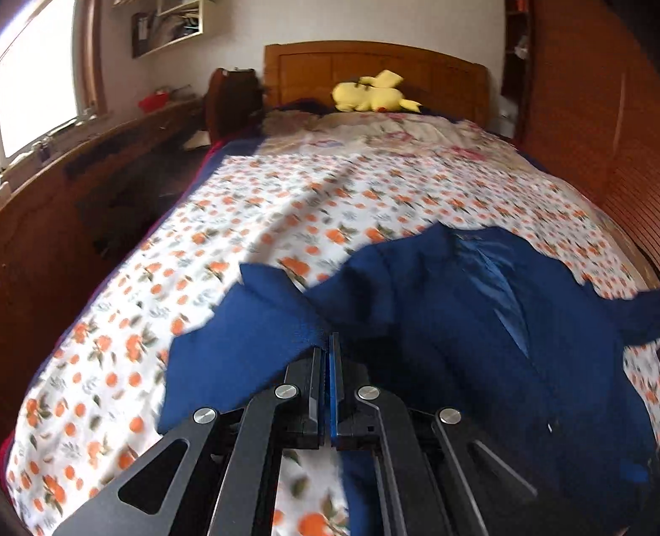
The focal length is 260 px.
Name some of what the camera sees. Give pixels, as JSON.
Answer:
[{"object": "wooden wall", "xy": [583, 130]}]

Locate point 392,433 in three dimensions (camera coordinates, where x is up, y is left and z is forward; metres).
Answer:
(-0.046, -0.018, 0.061)

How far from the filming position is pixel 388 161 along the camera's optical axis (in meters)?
0.754

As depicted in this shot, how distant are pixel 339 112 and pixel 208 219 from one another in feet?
3.517

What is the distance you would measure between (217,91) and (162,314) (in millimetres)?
849

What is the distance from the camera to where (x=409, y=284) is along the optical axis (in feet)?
1.113

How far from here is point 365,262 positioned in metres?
0.359

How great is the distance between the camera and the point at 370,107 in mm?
1211

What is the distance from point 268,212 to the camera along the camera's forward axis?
47.0 cm

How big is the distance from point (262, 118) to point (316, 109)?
317 millimetres

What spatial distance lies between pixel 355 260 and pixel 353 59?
5.035ft

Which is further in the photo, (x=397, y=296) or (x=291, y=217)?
(x=291, y=217)

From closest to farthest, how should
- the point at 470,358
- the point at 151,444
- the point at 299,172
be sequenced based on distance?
the point at 151,444 < the point at 470,358 < the point at 299,172

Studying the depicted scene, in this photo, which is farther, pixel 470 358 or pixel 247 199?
pixel 247 199

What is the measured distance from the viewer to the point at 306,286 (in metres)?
0.349

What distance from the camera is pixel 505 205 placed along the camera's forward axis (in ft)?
1.854

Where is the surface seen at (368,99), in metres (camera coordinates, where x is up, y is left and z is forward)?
(0.926, -0.214, 1.195)

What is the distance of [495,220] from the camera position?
50.4 cm
